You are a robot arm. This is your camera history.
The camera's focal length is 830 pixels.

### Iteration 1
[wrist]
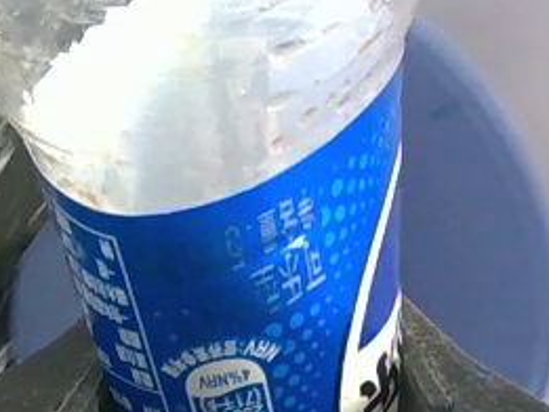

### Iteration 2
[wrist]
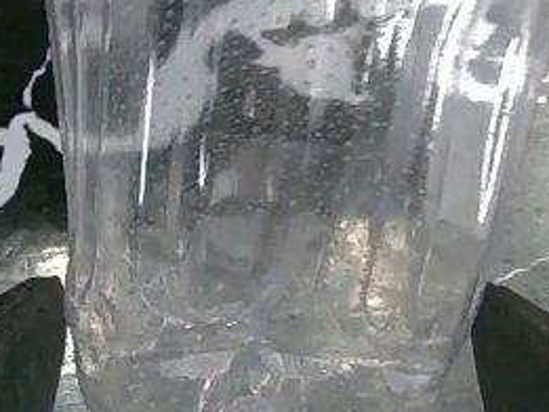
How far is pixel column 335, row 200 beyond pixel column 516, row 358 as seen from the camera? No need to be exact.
About 22 mm.
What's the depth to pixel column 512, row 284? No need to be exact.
It's roughly 181 mm from the lens.
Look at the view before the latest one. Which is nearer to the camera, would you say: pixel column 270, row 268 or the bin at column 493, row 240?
Pretty sure it's pixel column 270, row 268.
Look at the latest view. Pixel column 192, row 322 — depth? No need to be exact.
I'd say 153 mm.
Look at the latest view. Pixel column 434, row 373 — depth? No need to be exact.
Maybe 174 mm.
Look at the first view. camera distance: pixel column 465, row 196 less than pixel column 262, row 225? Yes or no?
No
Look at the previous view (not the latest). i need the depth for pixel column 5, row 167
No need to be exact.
Looks like 571 mm.
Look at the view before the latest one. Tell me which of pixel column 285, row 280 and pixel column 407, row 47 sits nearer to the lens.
I'd say pixel column 285, row 280.
